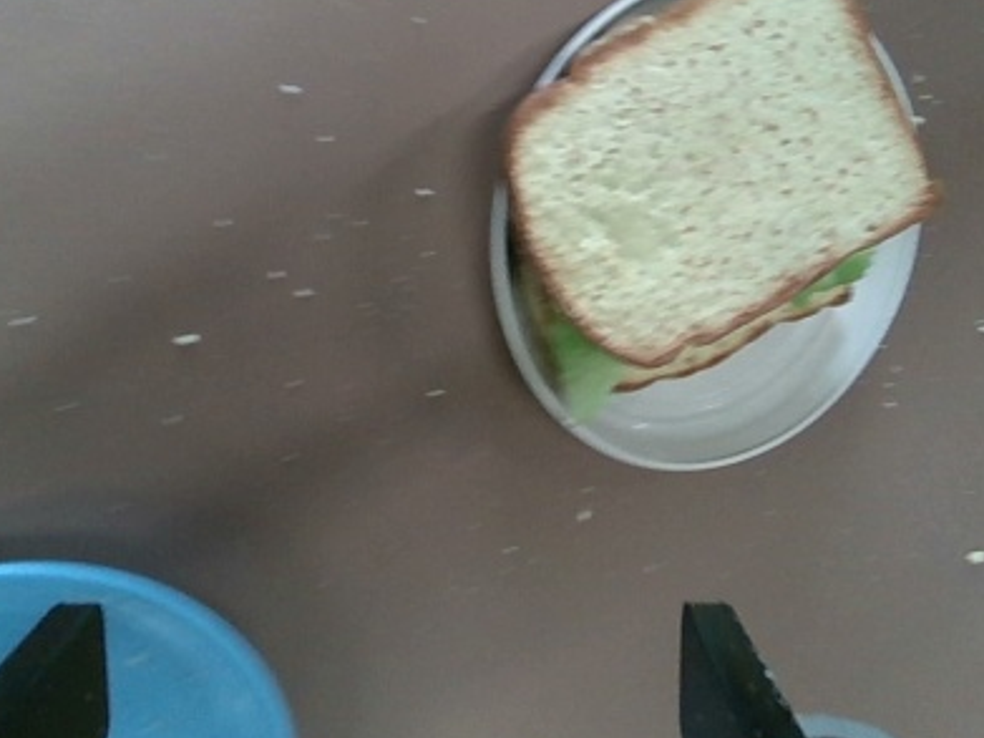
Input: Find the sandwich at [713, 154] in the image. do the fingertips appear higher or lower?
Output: lower
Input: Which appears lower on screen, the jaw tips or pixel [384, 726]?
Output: pixel [384, 726]
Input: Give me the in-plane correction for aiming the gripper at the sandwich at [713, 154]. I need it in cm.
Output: 9.7 cm to the right, then 8.1 cm up
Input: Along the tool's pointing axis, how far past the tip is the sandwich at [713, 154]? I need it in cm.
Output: 17.6 cm
